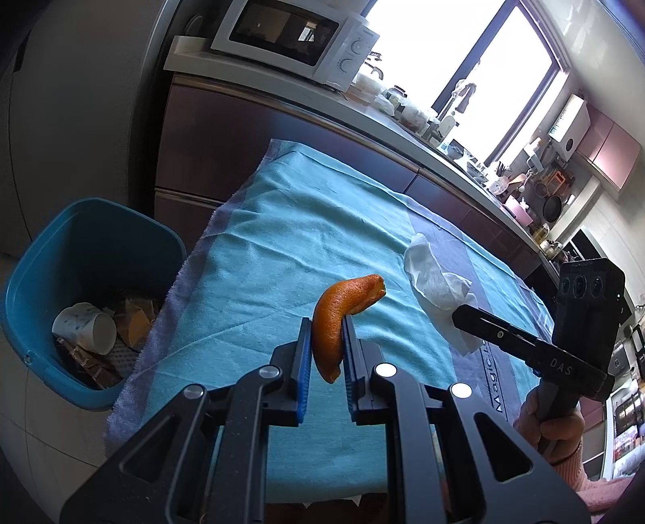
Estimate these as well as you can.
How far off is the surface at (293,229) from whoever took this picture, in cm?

23.4 cm.

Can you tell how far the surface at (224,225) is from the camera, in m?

0.205 m.

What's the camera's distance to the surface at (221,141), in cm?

51.0 cm.

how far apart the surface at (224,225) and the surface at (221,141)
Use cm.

43.0 cm.

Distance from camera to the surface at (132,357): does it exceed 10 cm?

Yes.

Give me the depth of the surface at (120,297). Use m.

0.244 m.

